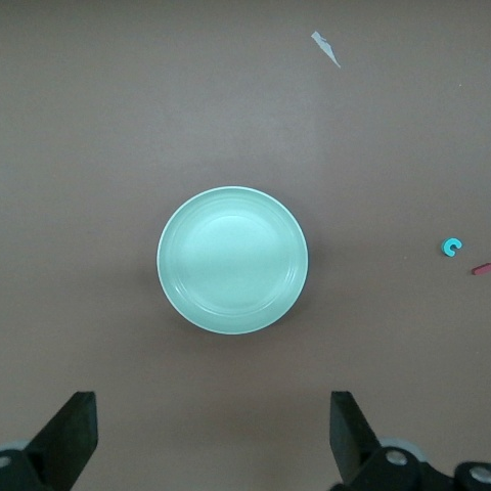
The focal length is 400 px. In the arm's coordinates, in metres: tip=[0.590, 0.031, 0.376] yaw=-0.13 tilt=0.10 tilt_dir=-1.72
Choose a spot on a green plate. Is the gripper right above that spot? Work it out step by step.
Green plate: pixel (232, 258)
Where the gripper would land: (232, 243)
Error right in the picture ≈ 0.000 m
Error up in the picture ≈ -0.020 m
Picture right, in the arm's axes = (cos(yaw), sin(yaw)) = (cos(-0.13), sin(-0.13)) = (0.992, -0.130)
Picture up, in the arm's axes = (-sin(yaw), cos(yaw)) = (0.130, 0.992)
Move = error right × picture right + error up × picture up = 0.000 × (0.992, -0.130) + (-0.020) × (0.130, 0.992) = (-0.003, -0.020) m
Target = tip + move = (0.590, 0.031) + (-0.003, -0.020) = (0.587, 0.011) m
Length of the move = √((-0.003)² + (-0.020)²) = 0.02022 m
Lined up (within 0.02 m)? 0.02022 ≥ 0.02, so no
